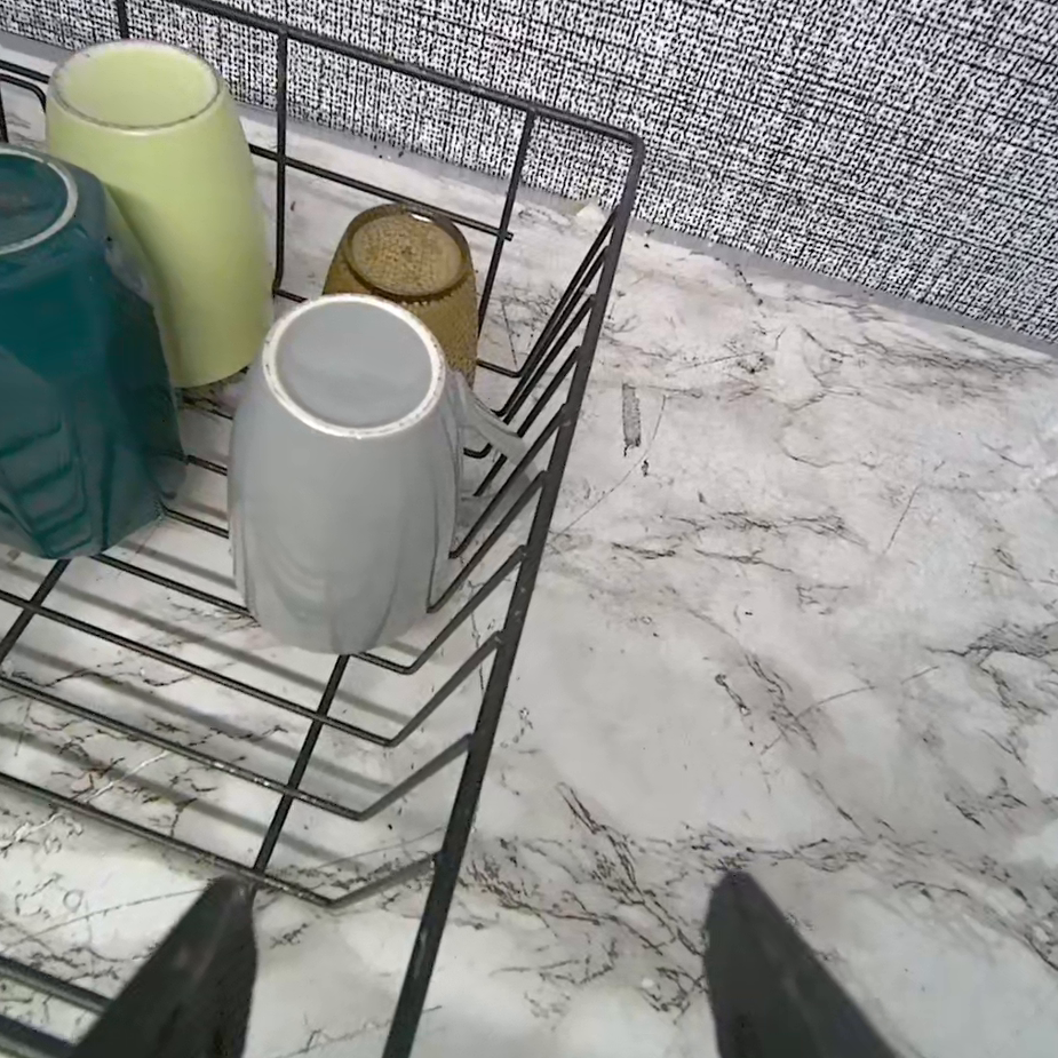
If the picture were flipped upside down, would the grey-white mug at x=359, y=413 be below the pale green mug at x=145, y=122?
Answer:
no
When a scanner sweeps this picture from top to bottom, does it reach the pale green mug at x=145, y=122 earlier than the grey-white mug at x=359, y=413?
Answer:
yes
Would sliding the grey-white mug at x=359, y=413 rightward in the image start closing the horizontal gap to the pale green mug at x=145, y=122?
Answer:
no
Scanning the photo from the right edge inward, does the grey-white mug at x=359, y=413 show up earlier than the pale green mug at x=145, y=122?
Answer:
yes
